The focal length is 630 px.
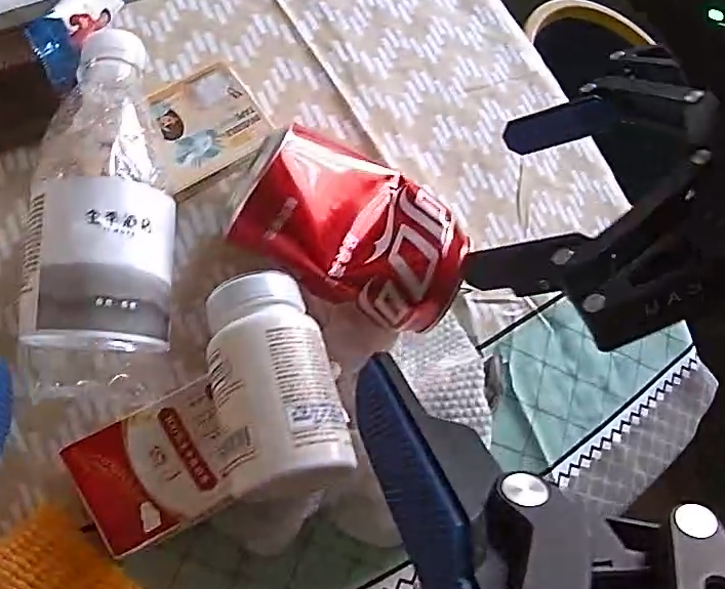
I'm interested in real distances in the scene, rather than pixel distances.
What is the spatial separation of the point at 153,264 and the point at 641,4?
20.2 centimetres

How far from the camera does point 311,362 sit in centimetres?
23.0

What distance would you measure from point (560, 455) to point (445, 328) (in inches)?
4.24

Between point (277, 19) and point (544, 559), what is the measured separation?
1.173 ft

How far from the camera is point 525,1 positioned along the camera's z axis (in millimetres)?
935

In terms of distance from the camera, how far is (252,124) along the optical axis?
1.051 ft

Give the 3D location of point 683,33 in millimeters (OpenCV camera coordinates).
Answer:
(93, -64, 146)

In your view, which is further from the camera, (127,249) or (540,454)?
(540,454)

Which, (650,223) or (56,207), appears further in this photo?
(56,207)

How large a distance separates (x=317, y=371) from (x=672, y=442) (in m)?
0.29

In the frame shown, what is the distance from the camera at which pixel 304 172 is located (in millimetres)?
273

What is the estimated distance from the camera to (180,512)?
0.23m

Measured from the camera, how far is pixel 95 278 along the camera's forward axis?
0.749 ft

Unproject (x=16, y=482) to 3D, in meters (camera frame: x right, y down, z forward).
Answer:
(-0.151, 0.092, 0.249)

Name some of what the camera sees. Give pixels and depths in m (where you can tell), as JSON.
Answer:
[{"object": "toothpaste tube", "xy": [90, 4], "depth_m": 0.274}, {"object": "clear plastic bottle", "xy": [98, 212]}, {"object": "white pill bottle", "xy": [276, 376], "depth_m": 0.222}, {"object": "red-and-white carton", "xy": [157, 475], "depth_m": 0.240}, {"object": "yellow-rimmed blue bin", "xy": [573, 29], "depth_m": 0.561}, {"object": "dented red cola can", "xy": [346, 235], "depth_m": 0.282}]

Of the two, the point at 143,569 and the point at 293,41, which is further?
the point at 293,41

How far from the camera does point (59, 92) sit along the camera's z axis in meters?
0.28

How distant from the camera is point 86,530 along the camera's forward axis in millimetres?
252
